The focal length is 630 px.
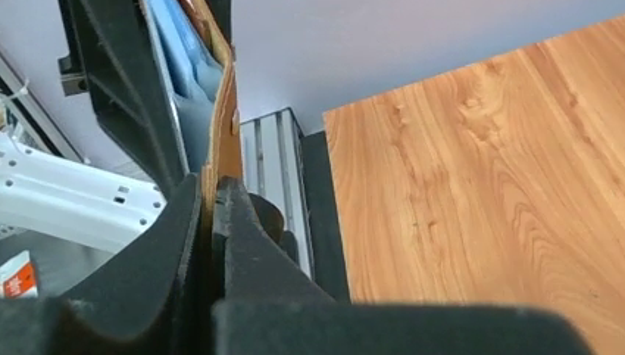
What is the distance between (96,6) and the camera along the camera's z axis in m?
0.211

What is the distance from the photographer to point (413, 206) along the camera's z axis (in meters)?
0.641

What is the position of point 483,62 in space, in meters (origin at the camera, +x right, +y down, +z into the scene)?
(0.198, -0.136, 0.756)

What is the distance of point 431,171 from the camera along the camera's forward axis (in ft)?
2.176

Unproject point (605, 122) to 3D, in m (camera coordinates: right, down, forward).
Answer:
(0.277, -0.054, 0.634)

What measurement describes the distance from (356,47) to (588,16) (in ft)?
0.893

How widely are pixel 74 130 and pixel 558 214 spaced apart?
0.580m

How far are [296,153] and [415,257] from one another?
219 mm

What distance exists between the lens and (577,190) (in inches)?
23.31

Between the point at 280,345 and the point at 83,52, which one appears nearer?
the point at 280,345

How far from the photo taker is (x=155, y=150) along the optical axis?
0.244 meters

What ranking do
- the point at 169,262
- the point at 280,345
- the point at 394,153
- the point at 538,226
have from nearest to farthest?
the point at 280,345 → the point at 169,262 → the point at 538,226 → the point at 394,153

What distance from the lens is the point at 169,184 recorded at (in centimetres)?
22.8

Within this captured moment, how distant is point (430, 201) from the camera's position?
2.094ft

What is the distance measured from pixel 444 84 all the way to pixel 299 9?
0.627ft

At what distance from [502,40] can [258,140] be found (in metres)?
0.319

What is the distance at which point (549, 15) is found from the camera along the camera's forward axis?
2.488ft

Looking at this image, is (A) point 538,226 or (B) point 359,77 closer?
(A) point 538,226

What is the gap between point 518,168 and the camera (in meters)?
0.630

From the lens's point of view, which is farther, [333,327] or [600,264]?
[600,264]

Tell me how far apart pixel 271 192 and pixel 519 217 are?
0.265 m

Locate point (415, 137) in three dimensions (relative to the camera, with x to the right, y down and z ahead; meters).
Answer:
(0.110, -0.045, 0.706)

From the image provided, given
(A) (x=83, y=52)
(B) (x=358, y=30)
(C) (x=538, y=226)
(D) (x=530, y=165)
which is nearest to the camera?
(A) (x=83, y=52)
